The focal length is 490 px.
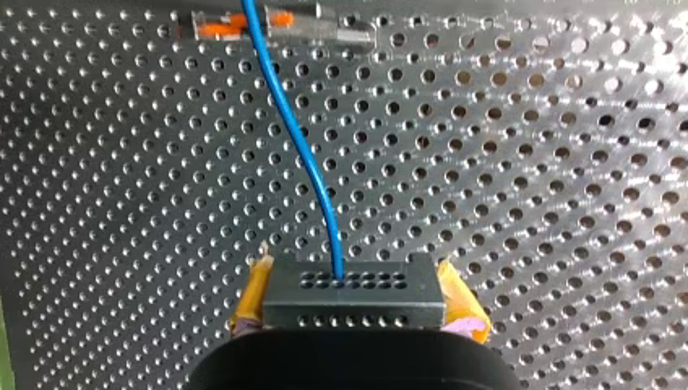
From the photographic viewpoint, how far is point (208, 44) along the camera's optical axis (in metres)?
0.324

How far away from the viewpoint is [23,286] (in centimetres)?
44.2

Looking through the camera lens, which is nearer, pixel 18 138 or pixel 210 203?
pixel 210 203

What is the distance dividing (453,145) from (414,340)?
0.236 meters

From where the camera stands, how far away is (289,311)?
107 millimetres

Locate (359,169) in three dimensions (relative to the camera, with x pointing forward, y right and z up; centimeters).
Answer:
(32.4, 0.9, 2.6)

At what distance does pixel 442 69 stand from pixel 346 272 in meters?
0.204

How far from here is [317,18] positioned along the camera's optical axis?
7.03 inches

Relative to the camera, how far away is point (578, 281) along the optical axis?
0.305m

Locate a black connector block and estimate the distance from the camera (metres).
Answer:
[352, 303], 0.106 metres

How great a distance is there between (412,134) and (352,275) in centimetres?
20.2

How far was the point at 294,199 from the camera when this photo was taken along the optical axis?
0.340m

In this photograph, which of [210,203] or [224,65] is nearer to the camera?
[224,65]

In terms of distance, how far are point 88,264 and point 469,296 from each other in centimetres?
38.2

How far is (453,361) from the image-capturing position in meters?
0.078

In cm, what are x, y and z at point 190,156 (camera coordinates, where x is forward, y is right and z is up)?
(35.3, -11.2, 3.7)

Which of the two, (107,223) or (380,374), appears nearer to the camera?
(380,374)

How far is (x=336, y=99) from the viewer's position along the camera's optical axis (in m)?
0.311

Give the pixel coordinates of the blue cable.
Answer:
[304,153]
